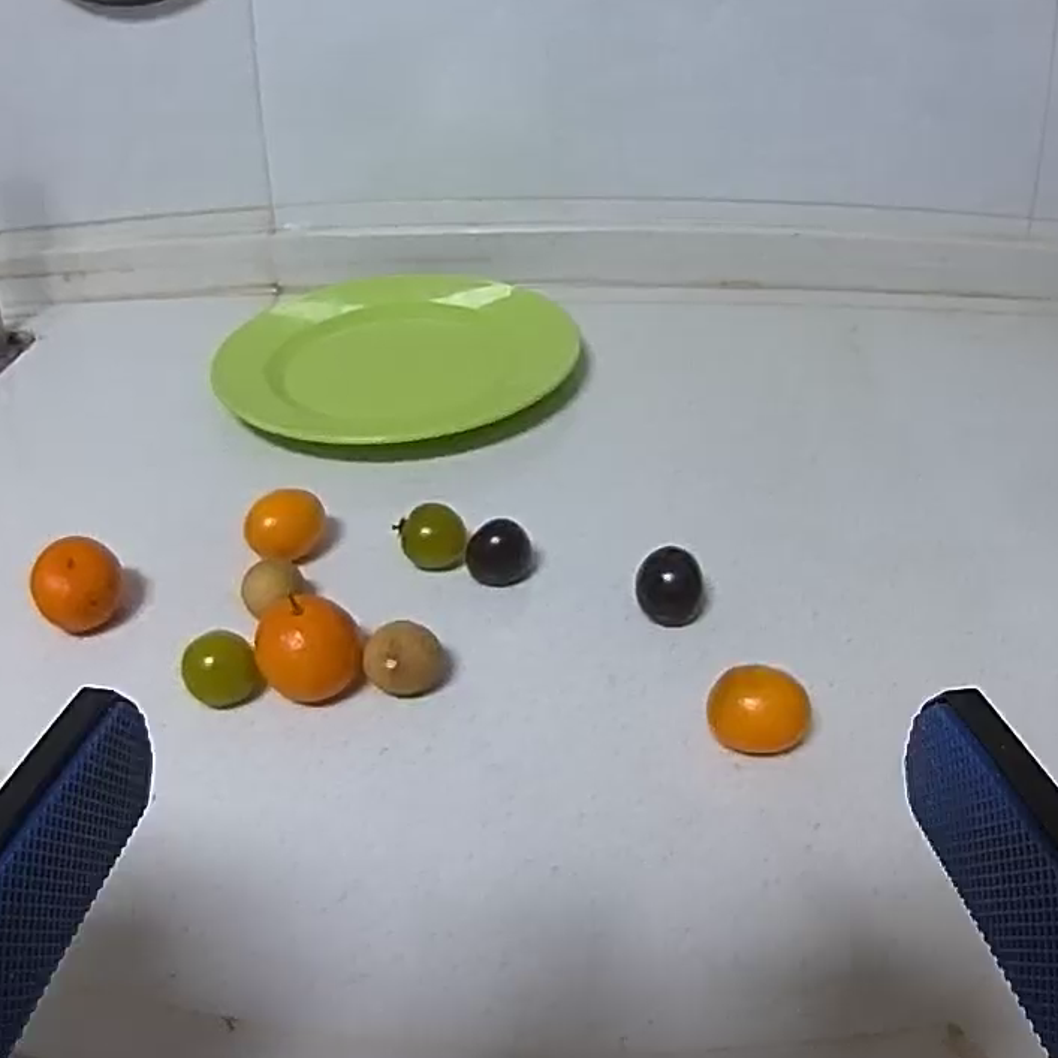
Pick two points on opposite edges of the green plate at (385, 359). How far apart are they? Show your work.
Real span ≈ 21.7 cm
Opposite edges: (211, 376), (579, 345)
Span in pixels = √((579 − 211)² + (376 − 345)²) = 369 px
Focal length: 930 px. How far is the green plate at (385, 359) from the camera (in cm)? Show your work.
Depth = focal length × real span / span in pixels = 930 × 21.7 / 369 = 54.7 cm
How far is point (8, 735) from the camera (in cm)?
30.1
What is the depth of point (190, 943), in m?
0.232
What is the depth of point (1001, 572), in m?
0.372
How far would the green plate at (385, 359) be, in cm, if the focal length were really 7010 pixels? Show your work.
Depth = focal length × real span / span in pixels = 7010 × 21.7 / 369 = 412.2 cm
